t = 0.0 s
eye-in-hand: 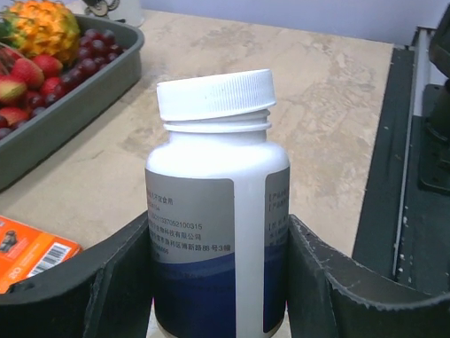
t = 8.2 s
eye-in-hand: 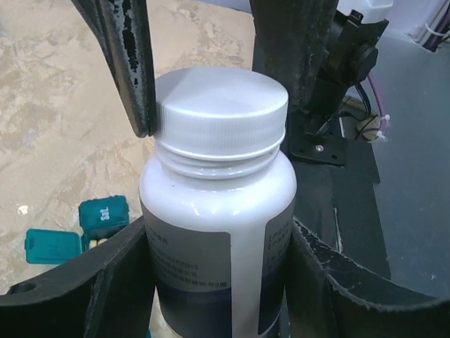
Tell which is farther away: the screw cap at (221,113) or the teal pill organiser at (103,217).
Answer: teal pill organiser
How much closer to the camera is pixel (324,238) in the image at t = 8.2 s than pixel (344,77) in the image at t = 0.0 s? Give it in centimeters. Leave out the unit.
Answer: 17.2
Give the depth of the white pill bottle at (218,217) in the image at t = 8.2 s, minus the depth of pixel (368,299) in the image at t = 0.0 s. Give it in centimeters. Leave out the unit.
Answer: 2.9
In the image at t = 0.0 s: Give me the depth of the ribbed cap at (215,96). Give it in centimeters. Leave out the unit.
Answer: 10.1
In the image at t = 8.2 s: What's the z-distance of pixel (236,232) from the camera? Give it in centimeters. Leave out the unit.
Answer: 9.4
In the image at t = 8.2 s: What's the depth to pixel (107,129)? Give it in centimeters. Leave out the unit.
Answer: 38.7
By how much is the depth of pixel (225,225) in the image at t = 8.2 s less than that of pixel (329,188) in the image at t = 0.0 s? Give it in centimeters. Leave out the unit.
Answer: 27.6
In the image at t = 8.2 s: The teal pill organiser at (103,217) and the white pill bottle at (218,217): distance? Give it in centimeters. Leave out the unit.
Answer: 22.9
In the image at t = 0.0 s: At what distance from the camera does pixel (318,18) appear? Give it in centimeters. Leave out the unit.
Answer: 65.1
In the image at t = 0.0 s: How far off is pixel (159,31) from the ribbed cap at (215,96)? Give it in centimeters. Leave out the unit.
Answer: 62.3
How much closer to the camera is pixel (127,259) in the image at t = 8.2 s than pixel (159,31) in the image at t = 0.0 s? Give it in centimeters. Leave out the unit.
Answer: 55.9
